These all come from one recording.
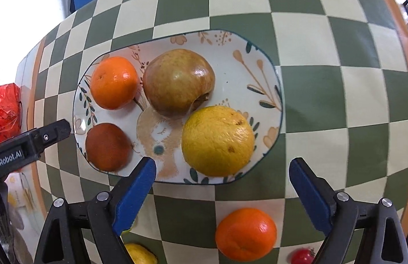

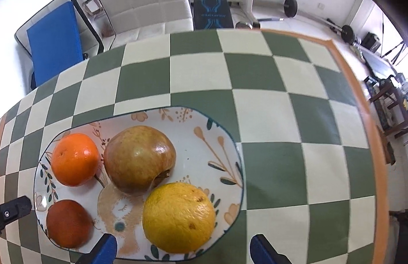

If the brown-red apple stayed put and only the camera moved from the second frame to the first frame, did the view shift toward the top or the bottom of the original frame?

the bottom

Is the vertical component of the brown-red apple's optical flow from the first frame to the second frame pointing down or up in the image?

down

